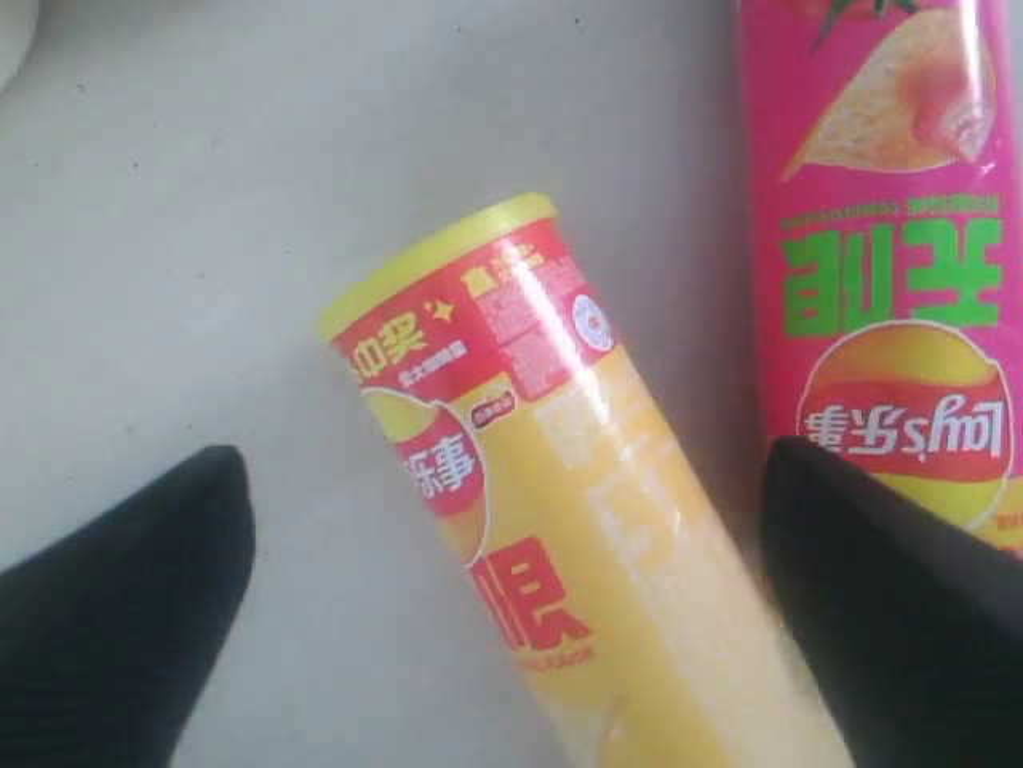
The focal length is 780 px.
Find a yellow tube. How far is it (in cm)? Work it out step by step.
Pixel: (544, 482)
Edge pixels: (478, 589), (693, 473)
Size in pixels = √((693 − 478)² + (589 − 473)²) = 244 px
Real size ≈ 5.6 cm
Depth = focal length × real size ÷ size in pixels = 780 × 5.6 ÷ 244 = 17.9 cm
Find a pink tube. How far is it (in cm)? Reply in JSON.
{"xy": [879, 240], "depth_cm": 18.3}
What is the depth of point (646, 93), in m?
0.25
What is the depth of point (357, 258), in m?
0.24
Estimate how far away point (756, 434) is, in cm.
24.1
